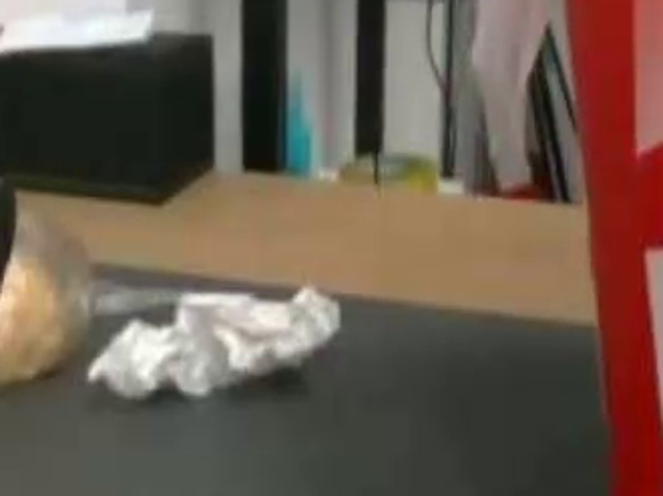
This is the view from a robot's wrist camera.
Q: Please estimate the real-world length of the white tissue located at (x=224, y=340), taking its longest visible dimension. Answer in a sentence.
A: It measures roughly 11.9 cm.
